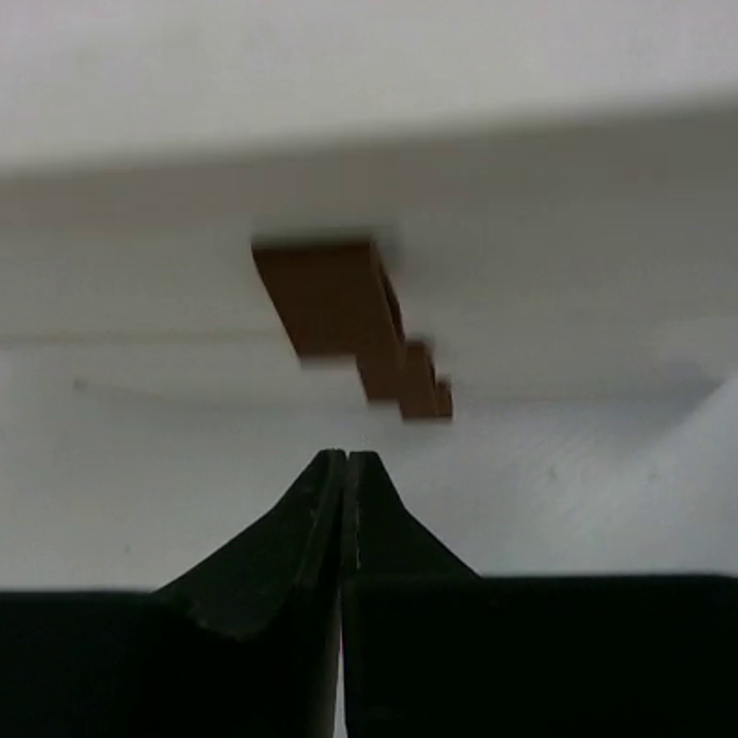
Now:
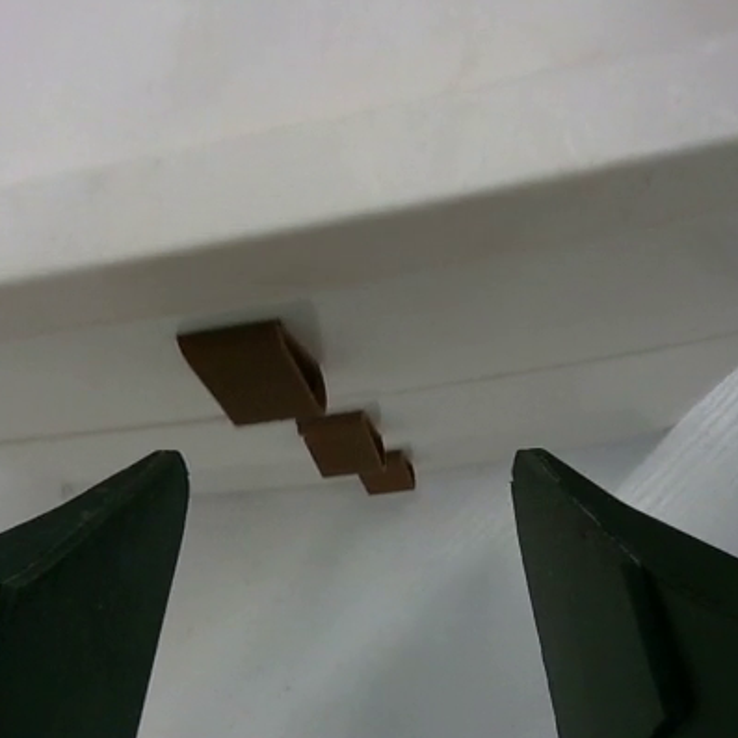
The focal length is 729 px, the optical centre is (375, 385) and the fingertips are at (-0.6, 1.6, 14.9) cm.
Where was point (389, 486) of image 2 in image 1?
[425, 412]
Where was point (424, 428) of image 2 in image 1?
[478, 361]
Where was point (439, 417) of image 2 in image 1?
[499, 352]
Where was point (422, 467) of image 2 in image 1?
[461, 397]
